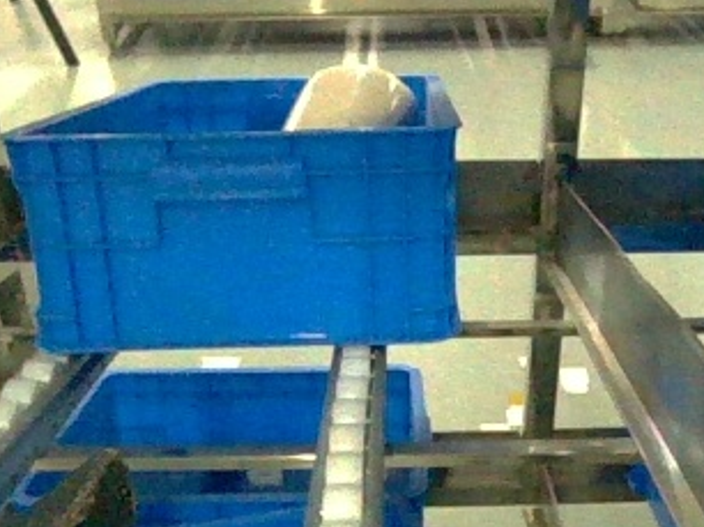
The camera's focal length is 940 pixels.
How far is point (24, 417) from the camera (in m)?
0.621
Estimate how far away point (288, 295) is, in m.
0.677
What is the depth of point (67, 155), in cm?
63.0
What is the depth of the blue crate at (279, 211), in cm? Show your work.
Real size ≈ 29.8 cm
Endpoints: (28, 220), (454, 206)
Size in pixels = √((454 - 28)² + (220 - 206)²) = 426 px
Depth = focal length · real size / size in pixels = 940 · 29.8 / 426 = 65.8 cm
